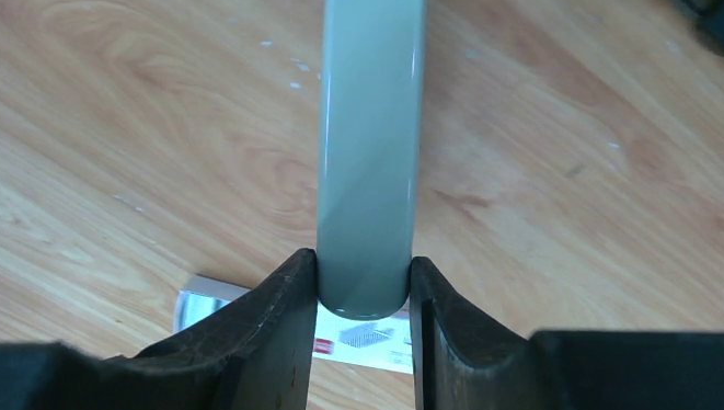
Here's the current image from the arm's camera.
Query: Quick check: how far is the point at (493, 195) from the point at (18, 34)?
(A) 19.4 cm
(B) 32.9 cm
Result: A
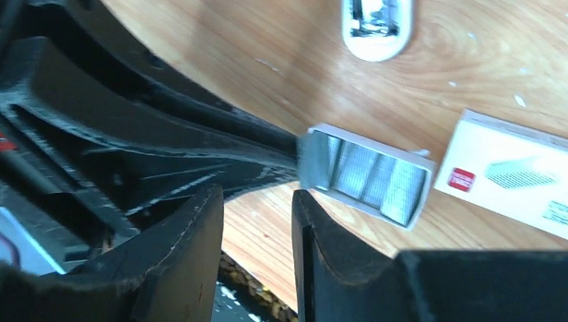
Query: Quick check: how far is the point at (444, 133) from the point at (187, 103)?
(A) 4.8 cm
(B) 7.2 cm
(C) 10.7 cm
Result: C
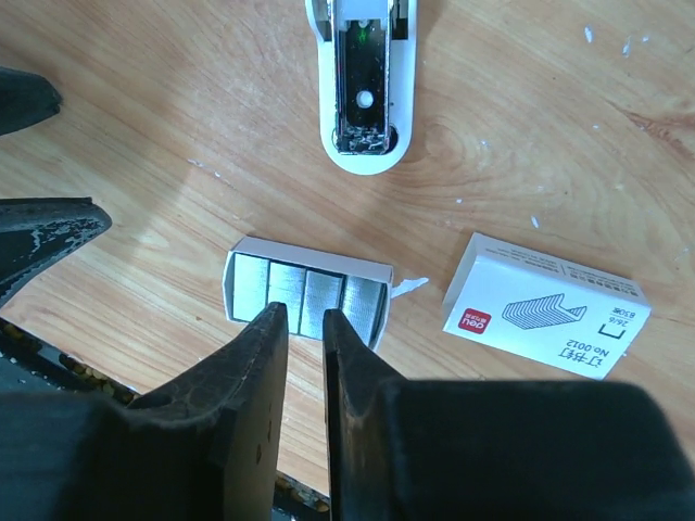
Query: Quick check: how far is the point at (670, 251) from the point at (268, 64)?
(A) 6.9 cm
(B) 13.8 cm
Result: B
